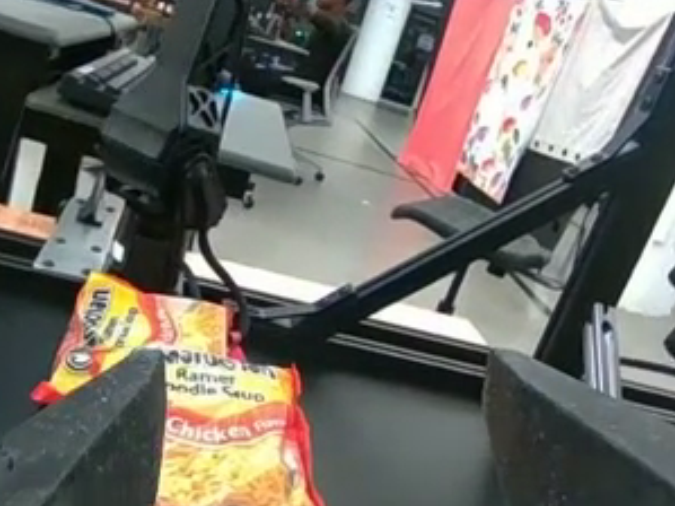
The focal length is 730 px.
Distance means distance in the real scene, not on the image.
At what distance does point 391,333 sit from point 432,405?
0.09 meters

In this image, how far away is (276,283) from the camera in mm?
701

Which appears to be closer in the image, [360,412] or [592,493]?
[592,493]

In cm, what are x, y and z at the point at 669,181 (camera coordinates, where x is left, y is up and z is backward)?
(-25.5, 5.5, -59.4)

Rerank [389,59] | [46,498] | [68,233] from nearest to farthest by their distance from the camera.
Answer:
1. [46,498]
2. [68,233]
3. [389,59]

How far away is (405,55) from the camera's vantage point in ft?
16.34

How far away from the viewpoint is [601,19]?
13.050ft

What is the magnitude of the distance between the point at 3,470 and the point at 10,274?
514mm

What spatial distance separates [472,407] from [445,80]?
14.756 feet

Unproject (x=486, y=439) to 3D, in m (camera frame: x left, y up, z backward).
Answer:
(-0.109, -0.139, -0.560)

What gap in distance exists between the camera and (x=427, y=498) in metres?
0.46

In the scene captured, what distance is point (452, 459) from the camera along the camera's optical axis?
51.6 centimetres

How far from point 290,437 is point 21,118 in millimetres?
676

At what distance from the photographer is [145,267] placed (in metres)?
0.55

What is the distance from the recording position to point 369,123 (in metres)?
4.99

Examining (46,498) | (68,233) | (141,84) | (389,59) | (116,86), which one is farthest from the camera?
(389,59)

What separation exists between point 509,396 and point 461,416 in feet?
1.64

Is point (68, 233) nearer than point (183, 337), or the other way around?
point (183, 337)

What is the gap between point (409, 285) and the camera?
590mm

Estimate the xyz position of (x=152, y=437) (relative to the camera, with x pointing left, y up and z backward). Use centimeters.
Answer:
(2.4, -2.4, -9.3)

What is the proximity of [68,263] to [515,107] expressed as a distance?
4.09 metres

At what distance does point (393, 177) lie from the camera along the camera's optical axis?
500.7 cm

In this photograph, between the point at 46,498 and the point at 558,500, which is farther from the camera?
the point at 558,500
